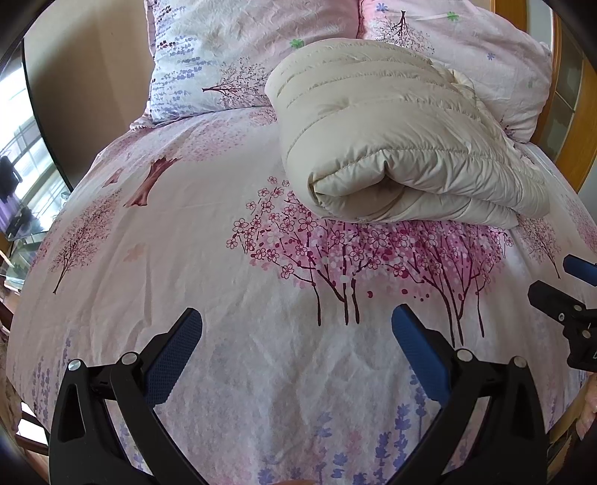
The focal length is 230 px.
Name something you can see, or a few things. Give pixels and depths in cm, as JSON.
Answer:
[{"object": "folded jacket", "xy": [392, 149], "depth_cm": 10.7}]

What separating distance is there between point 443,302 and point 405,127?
0.380 feet

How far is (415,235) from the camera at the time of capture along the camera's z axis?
16.8 cm

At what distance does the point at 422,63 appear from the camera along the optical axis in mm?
164

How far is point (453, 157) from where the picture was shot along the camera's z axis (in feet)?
0.352

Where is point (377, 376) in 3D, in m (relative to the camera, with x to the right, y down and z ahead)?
(0.045, 0.074, 0.107)

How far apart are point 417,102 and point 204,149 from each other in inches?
10.03

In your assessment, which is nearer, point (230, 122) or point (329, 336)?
point (329, 336)

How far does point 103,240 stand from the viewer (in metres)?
0.176

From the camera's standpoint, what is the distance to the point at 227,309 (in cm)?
13.6

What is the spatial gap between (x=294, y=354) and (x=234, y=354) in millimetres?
34

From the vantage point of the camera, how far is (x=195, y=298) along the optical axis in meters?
0.141

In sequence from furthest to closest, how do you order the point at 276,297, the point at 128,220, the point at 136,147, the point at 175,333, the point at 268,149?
the point at 136,147 → the point at 268,149 → the point at 128,220 → the point at 276,297 → the point at 175,333

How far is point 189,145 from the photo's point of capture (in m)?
0.281

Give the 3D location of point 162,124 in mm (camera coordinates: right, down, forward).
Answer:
(-267, -234, 354)

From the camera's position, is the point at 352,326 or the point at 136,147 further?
the point at 136,147

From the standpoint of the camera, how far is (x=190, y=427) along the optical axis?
8.7cm

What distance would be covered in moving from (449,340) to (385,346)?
46 mm
